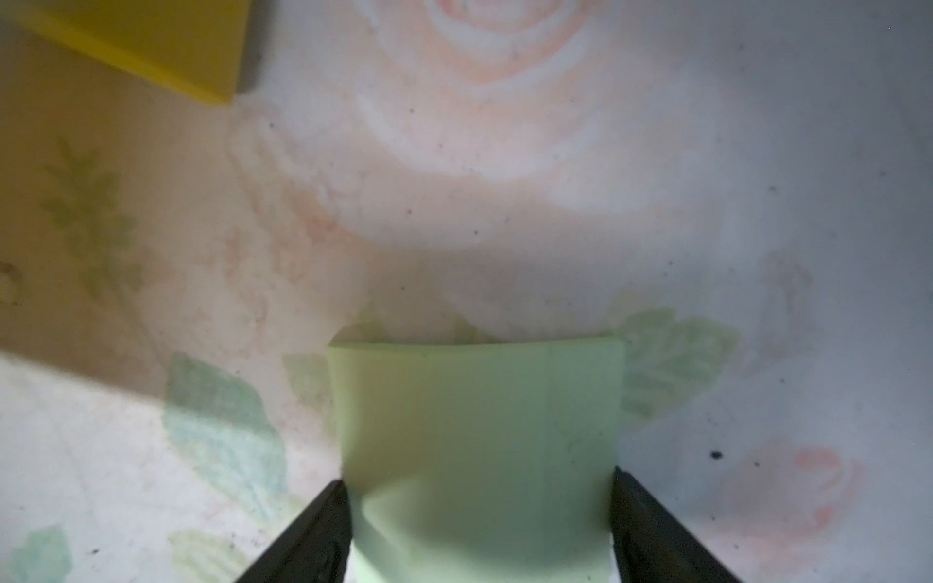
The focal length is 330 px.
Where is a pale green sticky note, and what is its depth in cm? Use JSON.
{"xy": [477, 429], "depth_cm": 8.0}
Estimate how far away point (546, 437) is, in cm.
8.1
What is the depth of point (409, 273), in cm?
8.4
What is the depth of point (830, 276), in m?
0.082
